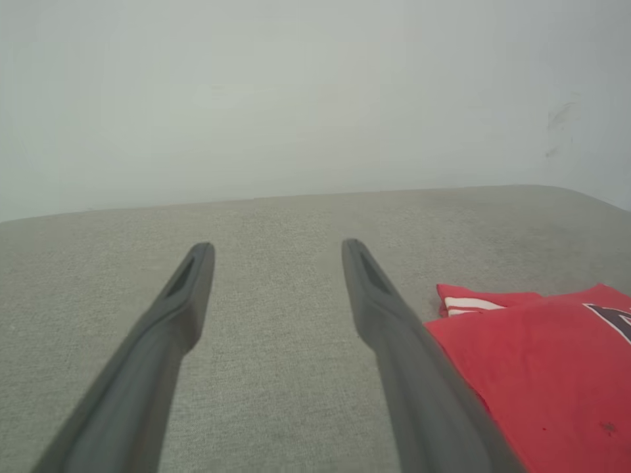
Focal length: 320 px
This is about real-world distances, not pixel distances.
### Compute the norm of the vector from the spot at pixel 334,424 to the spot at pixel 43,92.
Looks like 65.9 centimetres.

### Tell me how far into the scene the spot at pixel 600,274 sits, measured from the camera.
Its depth is about 37.1 centimetres.

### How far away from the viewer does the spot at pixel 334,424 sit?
Close to 21.2 centimetres.

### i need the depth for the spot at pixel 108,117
I'd say 53.8 centimetres.

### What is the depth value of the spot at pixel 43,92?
Depth: 49.2 centimetres.

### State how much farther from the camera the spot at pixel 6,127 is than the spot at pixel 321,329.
The spot at pixel 6,127 is farther by 23.0 centimetres.

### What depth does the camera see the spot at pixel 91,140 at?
Roughly 55.0 centimetres.

